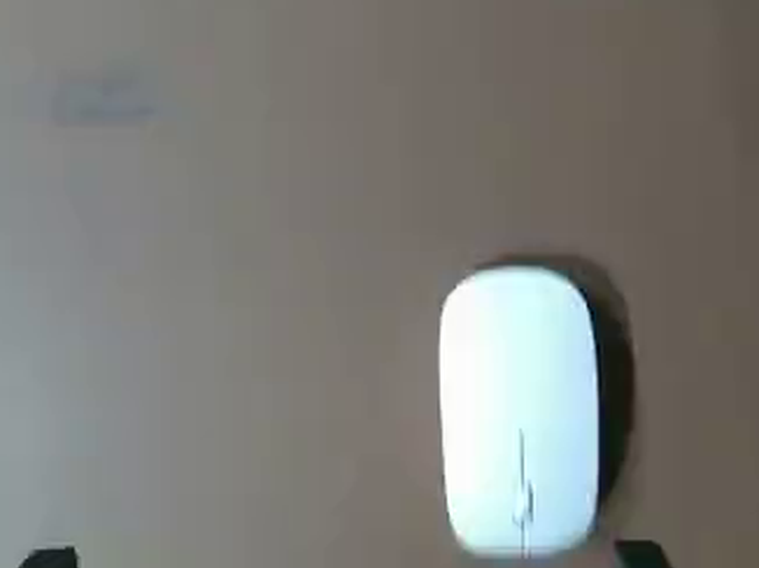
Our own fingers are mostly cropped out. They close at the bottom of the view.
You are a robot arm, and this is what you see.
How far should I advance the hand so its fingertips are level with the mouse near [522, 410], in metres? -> 0.173 metres
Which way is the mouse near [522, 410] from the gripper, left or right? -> right
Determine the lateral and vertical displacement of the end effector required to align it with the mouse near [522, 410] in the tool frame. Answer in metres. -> 0.052 metres right; 0.029 metres down
